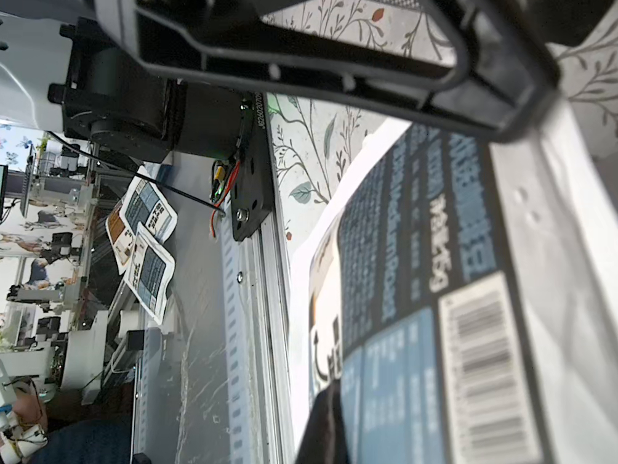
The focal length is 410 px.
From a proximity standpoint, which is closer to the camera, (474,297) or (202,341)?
(474,297)

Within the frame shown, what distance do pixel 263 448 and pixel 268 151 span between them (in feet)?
0.686

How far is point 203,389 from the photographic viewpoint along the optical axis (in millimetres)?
441

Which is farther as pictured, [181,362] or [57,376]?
[57,376]

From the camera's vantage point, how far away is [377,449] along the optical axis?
6.9 centimetres

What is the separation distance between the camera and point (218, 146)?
0.377m

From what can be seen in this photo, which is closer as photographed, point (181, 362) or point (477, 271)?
point (477, 271)

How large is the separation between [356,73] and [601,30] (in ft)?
0.346

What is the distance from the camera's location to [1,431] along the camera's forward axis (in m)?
0.759

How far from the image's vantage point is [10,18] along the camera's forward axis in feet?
0.930

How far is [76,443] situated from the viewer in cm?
83.3

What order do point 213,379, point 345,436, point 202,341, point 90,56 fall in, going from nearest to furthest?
1. point 345,436
2. point 90,56
3. point 213,379
4. point 202,341

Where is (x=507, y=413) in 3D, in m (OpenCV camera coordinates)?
(0.026, 0.021, 0.053)

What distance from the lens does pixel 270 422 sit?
309mm

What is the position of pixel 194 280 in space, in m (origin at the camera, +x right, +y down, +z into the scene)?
(-0.129, 0.048, 0.513)

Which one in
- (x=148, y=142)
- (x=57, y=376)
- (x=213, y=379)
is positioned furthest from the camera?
(x=57, y=376)

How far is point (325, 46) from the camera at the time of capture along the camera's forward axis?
0.071 m

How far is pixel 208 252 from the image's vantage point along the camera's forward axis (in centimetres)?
47.5

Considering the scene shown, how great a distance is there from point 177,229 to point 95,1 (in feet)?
1.804

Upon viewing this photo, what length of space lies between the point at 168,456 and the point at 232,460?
0.663 ft

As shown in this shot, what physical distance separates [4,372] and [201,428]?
0.604 metres

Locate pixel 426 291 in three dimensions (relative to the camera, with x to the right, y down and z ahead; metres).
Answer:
(0.020, 0.009, 0.068)
